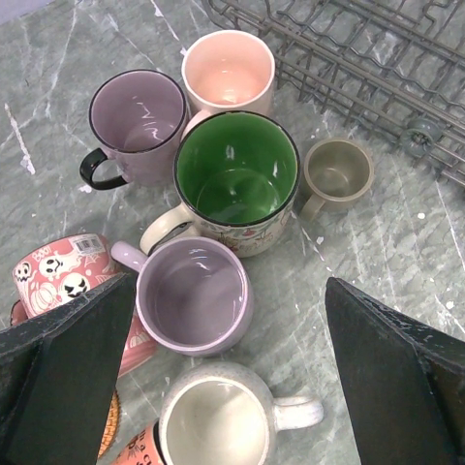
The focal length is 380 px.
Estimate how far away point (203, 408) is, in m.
0.353
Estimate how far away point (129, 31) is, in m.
0.477
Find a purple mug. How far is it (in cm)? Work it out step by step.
Location: (138, 110)
Opposite edges: (127, 182), (146, 69)
Size in pixels = sqrt((146 - 127)^2 + (182 - 69)^2) = 115 px
True size: about 11.1 cm
Depth = focal length * true size / size in pixels = 380 * 11.1 / 115 = 36.7 cm
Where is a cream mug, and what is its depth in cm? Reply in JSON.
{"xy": [224, 418], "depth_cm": 35.0}
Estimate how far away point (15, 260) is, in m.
0.397
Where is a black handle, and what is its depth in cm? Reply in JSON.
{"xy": [96, 157], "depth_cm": 34.2}
